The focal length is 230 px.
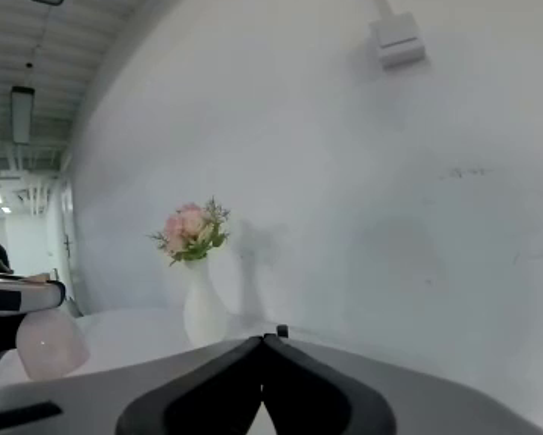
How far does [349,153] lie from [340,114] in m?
0.085

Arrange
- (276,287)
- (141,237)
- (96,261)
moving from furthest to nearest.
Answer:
(96,261) → (141,237) → (276,287)

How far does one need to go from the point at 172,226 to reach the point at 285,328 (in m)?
0.280

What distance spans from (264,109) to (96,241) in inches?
66.28

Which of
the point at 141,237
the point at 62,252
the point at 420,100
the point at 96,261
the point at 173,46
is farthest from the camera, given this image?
the point at 62,252

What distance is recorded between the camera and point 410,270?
14.62 inches

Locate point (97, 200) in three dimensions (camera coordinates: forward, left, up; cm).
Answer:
(140.0, 124.2, 12.3)

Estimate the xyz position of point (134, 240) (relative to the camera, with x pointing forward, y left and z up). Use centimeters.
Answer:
(101.9, 67.4, -11.1)

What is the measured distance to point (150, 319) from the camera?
2.083 ft

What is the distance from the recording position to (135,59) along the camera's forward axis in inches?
39.26

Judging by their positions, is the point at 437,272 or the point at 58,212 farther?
the point at 58,212

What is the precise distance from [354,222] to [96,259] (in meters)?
1.916

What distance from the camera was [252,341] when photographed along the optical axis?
105 mm

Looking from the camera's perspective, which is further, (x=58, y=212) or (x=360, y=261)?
(x=58, y=212)

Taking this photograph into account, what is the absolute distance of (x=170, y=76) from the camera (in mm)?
780

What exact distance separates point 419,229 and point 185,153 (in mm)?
703

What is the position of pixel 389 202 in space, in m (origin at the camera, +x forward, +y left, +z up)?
(0.391, -0.214, 0.028)

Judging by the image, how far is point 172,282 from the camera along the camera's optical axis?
2.710ft

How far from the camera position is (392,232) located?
1.277 feet

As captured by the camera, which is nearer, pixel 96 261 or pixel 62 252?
pixel 96 261

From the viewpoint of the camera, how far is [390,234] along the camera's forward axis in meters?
0.391

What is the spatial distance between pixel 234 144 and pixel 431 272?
0.541 metres

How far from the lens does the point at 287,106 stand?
0.499 m
